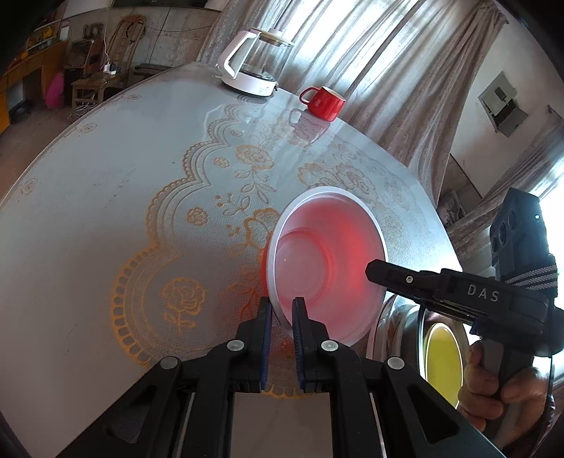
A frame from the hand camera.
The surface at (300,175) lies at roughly 0.305 meters from the camera.
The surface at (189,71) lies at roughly 0.376 meters from the camera.
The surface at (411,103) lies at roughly 1.167 meters from the camera.
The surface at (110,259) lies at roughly 0.130 meters from the camera.
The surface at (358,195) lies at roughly 0.363 meters from the camera.
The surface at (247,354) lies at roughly 0.074 meters from the camera.
